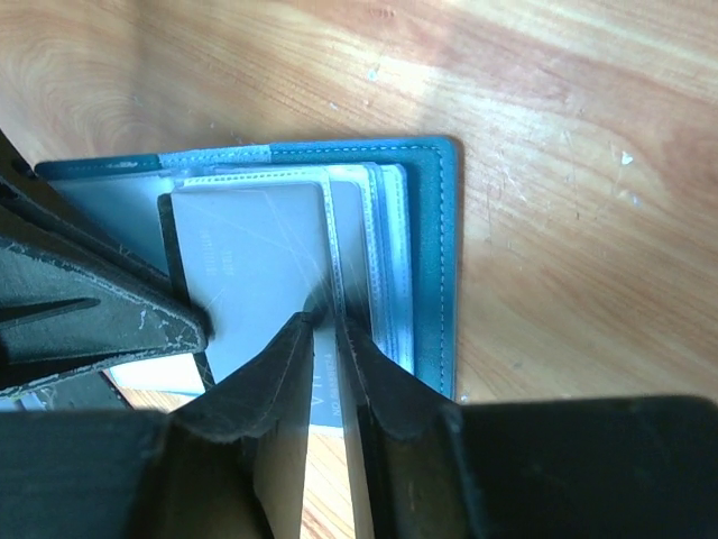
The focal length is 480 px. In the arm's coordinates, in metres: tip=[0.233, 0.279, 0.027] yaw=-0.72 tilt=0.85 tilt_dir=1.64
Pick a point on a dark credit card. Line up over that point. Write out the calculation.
Dark credit card: at (249, 253)
Going straight down, the gripper lands at: (322, 320)
Offset right in the picture: about -0.020 m
Offset up in the picture: about 0.021 m
Picture right, in the arm's axes = (cos(yaw), sin(yaw)) = (cos(-0.72), sin(-0.72)) = (0.752, -0.659)
Picture up, in the arm's axes = (-sin(yaw), cos(yaw)) = (0.659, 0.752)
Move = offset right * picture right + offset up * picture up = -0.020 * (0.752, -0.659) + 0.021 * (0.659, 0.752) = (-0.001, 0.029) m
Goal = tip + move = (0.233, 0.279) + (-0.001, 0.029) = (0.232, 0.308) m
Length of the move = sqrt((-0.001)^2 + 0.029^2) = 0.029 m
Lined up before moving (within 0.02 m)? 0.029 >= 0.02, so no
